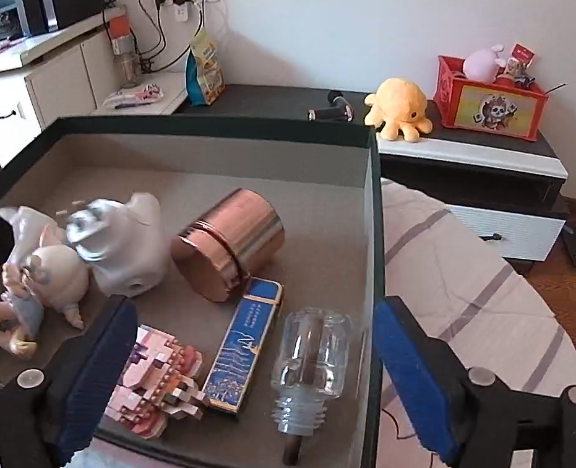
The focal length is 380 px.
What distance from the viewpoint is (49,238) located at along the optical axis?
0.196m

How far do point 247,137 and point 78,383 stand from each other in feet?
0.790

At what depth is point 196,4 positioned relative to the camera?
107.3cm

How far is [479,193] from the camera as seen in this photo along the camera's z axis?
0.972 m

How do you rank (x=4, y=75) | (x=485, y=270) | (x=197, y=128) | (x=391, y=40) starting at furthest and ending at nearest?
1. (x=391, y=40)
2. (x=4, y=75)
3. (x=197, y=128)
4. (x=485, y=270)

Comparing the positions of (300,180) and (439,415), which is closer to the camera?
(439,415)

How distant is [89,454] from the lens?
0.487ft

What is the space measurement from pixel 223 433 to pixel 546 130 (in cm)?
148.6

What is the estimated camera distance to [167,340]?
0.169m

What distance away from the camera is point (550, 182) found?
2.943 feet

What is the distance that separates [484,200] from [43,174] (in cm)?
102.7

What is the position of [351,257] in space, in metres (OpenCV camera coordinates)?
(0.041, 0.016, 0.244)

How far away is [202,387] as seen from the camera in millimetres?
179

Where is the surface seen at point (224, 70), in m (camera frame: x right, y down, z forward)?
(-0.215, -0.573, 1.240)

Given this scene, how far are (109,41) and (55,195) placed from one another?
1065 mm

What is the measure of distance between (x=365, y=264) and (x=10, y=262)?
223 millimetres

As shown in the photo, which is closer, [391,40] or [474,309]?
[474,309]

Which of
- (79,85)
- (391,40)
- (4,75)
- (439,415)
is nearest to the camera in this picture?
(439,415)

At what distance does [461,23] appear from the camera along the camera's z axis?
3.251ft

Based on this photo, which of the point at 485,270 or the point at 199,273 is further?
the point at 485,270

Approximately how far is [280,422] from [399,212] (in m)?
0.182

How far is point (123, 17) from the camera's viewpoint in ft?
3.455

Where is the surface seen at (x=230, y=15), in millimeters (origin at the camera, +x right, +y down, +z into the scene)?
(-179, -717, 1101)
